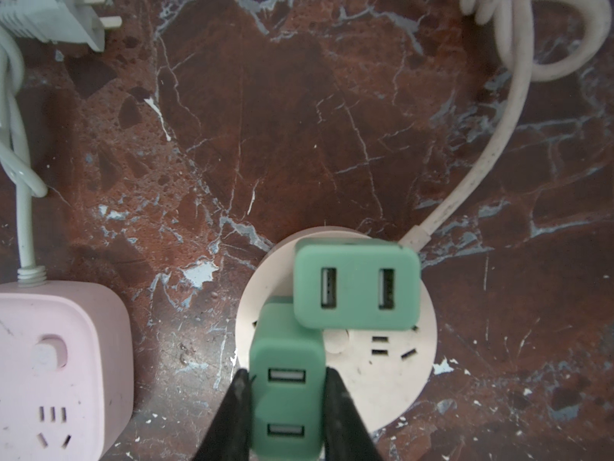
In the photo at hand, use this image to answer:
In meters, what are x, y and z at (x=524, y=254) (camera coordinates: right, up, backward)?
(0.125, -0.013, -0.163)

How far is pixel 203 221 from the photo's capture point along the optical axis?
154mm

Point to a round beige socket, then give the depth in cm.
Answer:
(395, 383), 13.1 cm

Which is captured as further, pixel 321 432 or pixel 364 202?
pixel 364 202

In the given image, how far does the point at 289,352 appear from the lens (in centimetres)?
8.4

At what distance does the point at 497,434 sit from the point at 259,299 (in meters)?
0.169

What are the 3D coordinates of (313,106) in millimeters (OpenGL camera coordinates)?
(3, 67, -152)

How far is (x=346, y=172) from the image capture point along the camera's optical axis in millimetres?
156

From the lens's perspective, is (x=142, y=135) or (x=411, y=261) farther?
(x=142, y=135)

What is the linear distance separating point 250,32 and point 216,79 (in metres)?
0.032

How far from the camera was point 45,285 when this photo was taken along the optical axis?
0.135 m

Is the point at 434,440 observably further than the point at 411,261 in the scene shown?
Yes

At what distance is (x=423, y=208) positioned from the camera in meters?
0.159

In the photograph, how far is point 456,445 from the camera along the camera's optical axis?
0.556ft

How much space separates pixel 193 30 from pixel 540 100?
199 mm

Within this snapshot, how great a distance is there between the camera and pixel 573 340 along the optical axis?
0.168 metres

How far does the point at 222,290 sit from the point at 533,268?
0.184 metres

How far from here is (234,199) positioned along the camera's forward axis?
154 millimetres
